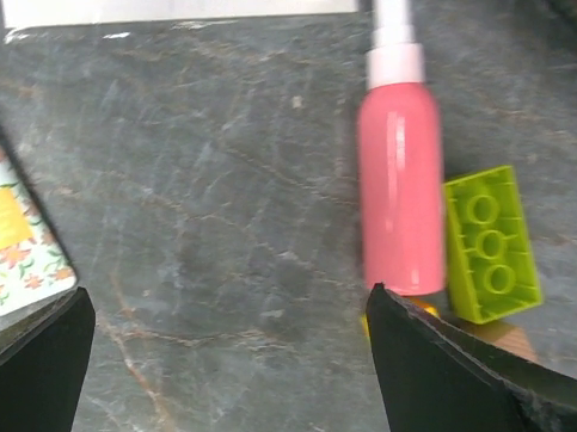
[request] If the image were mirrored left to right before planning, on which side, left or right, would the green brick at (492,267) appear?
[reply] Left.
[request] Which direction, left or right in the image, do you nudge the green brick at (492,267) to move it farther from the pink spray tube?
[reply] Right.
[request] If this image were a map with north pointing up, which of the pink spray tube or the green brick at (492,267) would lie further north?
[reply] The pink spray tube.
[request] The pink spray tube sits toward which compass direction, east or west, if this photo was taken with the camera level and looking south?
[reply] West.
